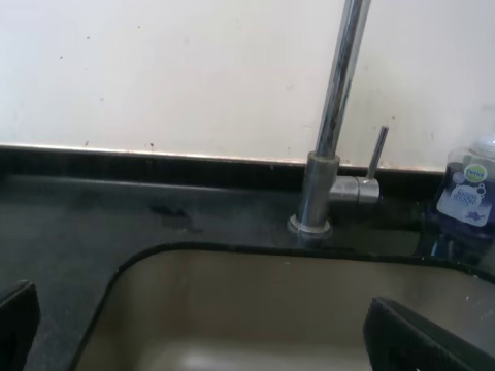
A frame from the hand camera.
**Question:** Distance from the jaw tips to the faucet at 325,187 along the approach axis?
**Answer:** Around 28.3 cm forward.

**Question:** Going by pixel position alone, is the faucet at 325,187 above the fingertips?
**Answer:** Yes.

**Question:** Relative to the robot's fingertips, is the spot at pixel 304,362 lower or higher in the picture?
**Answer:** In the picture, the spot at pixel 304,362 appears lower than the robot's fingertips.

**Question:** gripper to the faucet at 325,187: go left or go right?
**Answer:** It's right for the faucet at 325,187.

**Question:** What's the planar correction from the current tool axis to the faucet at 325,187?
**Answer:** It's 14.0 cm right and 11.0 cm down.

